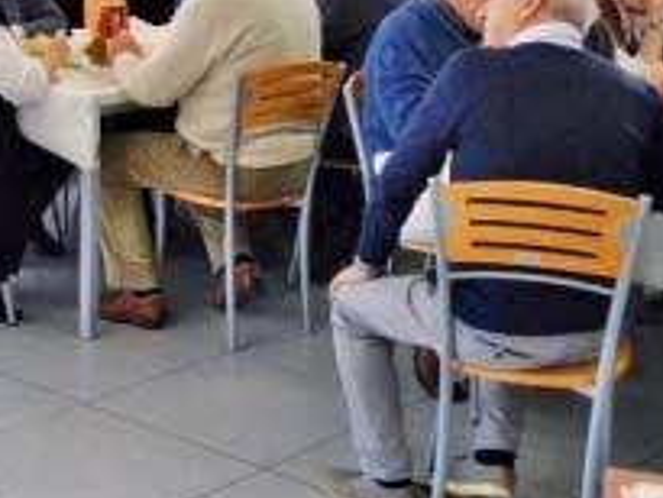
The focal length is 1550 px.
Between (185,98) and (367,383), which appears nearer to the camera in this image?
(367,383)

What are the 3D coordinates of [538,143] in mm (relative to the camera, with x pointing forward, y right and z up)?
(2739, 348, 181)

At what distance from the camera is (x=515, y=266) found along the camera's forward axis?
277 cm

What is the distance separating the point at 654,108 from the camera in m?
2.84

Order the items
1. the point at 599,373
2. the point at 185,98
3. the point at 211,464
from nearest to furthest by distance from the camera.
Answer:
1. the point at 599,373
2. the point at 211,464
3. the point at 185,98

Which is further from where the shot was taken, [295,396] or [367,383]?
[295,396]

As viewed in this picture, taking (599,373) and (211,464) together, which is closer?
(599,373)

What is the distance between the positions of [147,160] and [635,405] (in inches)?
53.7

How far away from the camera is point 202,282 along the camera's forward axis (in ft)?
15.1

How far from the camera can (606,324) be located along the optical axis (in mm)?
2847

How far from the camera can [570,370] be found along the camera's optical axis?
2.89 meters

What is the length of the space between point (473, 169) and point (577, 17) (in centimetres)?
35

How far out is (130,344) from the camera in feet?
13.2

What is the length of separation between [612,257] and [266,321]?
1714mm

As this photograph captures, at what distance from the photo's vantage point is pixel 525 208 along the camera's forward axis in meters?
2.70

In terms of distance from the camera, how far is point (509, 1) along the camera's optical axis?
2909 mm

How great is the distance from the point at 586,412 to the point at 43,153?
165cm

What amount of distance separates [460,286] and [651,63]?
1511 millimetres

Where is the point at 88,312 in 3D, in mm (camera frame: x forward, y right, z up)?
(4053, -633, -168)

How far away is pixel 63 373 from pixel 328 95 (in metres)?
0.99

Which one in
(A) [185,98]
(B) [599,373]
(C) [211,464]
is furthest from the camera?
(A) [185,98]

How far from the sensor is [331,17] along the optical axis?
4.43 m

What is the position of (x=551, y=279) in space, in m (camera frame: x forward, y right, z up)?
(2.78, 0.37, -0.05)
